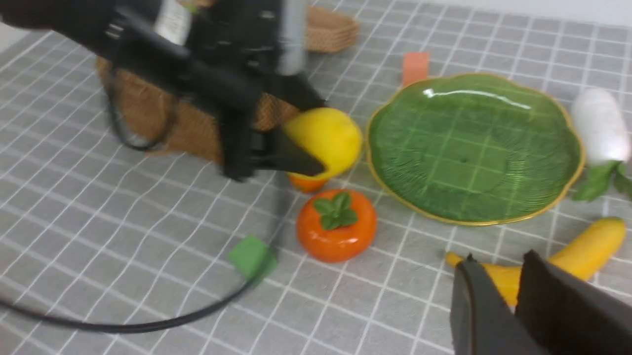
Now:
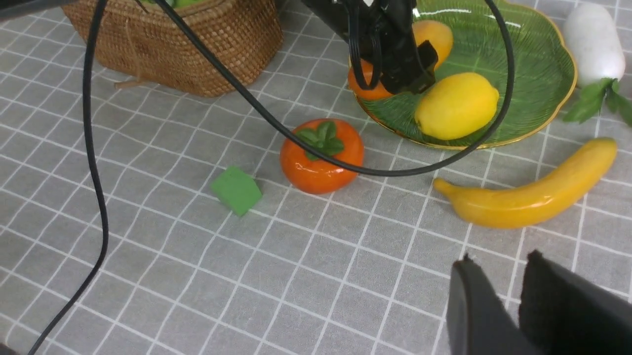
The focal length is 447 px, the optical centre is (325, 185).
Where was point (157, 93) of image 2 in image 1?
[183, 161]
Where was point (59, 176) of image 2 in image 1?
[83, 239]
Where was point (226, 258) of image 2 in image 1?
[239, 327]
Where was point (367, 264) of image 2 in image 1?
[379, 339]
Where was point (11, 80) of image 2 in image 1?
[44, 145]
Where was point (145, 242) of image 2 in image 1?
[161, 309]
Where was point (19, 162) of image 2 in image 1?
[45, 225]
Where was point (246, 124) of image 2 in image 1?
[264, 192]
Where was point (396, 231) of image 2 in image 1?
[408, 306]
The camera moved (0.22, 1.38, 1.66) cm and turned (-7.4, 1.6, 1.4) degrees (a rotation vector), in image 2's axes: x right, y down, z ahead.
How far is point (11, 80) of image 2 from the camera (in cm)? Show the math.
Match in image 1: (44, 145)
Lens distortion: small
Without the rotation = (44, 145) rotated by (7.4, -1.6, -1.4) degrees = (19, 92)
Disparity in y = 92 − 80 = 12 px
Pixels from centre = 92 − 185 = -93 px
Depth = (focal length × move down − pixels from centre × move ahead) ÷ disparity = (447 × 1.38 − (-93) × 1.66) ÷ 12 = (616.86 − (-154.38)) ÷ 12 = 771.24 ÷ 12 = 64.3 cm
